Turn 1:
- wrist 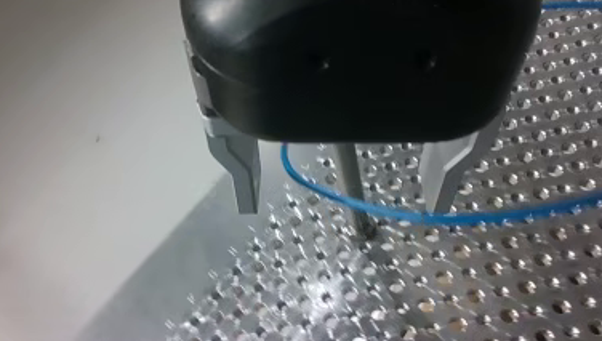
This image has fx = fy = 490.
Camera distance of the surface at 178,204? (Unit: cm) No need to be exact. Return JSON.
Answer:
{"value_cm": 36}
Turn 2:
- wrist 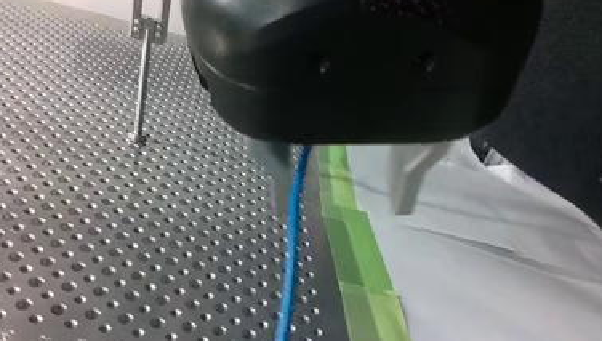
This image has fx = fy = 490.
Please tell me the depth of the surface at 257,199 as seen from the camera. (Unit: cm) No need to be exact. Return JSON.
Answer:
{"value_cm": 47}
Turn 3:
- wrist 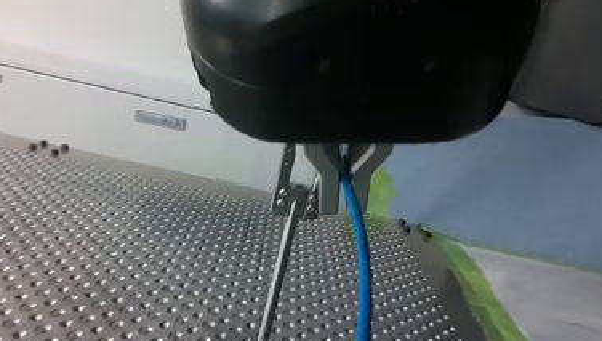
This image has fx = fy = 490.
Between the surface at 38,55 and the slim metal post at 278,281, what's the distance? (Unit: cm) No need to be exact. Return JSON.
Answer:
{"value_cm": 119}
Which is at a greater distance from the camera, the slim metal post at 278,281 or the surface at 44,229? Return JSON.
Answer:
{"value": "surface at 44,229"}
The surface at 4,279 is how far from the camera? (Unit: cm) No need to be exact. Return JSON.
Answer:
{"value_cm": 36}
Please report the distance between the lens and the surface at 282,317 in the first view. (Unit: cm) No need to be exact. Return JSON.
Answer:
{"value_cm": 30}
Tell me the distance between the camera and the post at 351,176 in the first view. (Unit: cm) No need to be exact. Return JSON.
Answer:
{"value_cm": 26}
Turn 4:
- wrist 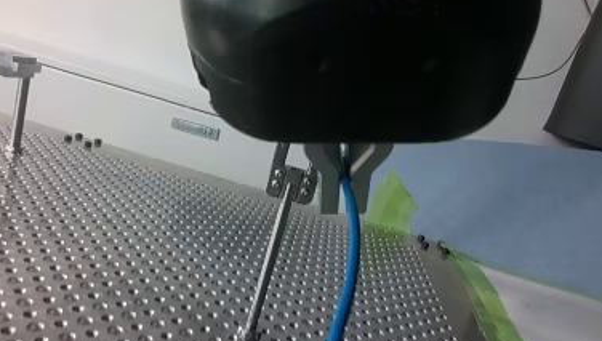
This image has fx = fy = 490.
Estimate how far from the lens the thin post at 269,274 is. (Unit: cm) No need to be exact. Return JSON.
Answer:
{"value_cm": 33}
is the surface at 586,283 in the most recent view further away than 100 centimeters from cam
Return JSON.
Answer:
{"value": false}
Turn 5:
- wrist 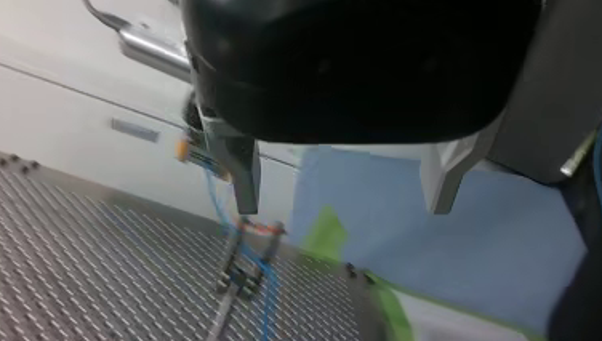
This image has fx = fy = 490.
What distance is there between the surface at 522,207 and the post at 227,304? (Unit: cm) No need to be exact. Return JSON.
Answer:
{"value_cm": 98}
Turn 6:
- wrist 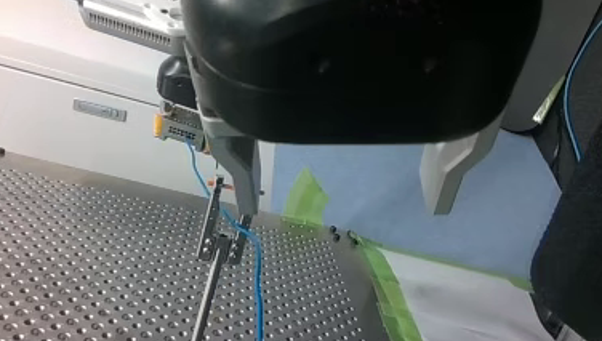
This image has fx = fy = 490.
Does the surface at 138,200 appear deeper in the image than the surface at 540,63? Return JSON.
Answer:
{"value": false}
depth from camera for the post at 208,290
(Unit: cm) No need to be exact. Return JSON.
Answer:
{"value_cm": 36}
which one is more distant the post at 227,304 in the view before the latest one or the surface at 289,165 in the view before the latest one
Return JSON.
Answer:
{"value": "surface at 289,165 in the view before the latest one"}
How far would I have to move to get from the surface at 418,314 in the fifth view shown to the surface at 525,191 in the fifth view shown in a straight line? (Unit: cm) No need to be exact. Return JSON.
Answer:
{"value_cm": 64}
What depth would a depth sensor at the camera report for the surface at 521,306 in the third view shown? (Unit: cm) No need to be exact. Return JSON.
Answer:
{"value_cm": 53}
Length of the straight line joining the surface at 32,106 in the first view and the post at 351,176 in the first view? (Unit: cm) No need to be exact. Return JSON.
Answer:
{"value_cm": 34}
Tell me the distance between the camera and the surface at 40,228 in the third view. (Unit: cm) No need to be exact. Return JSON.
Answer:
{"value_cm": 44}
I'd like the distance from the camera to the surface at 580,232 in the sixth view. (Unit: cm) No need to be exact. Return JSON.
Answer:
{"value_cm": 72}
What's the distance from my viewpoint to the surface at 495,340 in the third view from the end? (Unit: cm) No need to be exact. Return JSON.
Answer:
{"value_cm": 45}
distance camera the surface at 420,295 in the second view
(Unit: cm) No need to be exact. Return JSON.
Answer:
{"value_cm": 42}
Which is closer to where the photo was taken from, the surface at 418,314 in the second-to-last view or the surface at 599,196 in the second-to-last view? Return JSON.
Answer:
{"value": "surface at 418,314 in the second-to-last view"}
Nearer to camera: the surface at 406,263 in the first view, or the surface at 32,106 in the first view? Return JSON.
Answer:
{"value": "surface at 406,263 in the first view"}
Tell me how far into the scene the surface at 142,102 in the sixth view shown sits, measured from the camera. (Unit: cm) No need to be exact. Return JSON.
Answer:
{"value_cm": 115}
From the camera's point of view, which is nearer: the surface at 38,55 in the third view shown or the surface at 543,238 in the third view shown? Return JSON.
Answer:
{"value": "surface at 543,238 in the third view shown"}
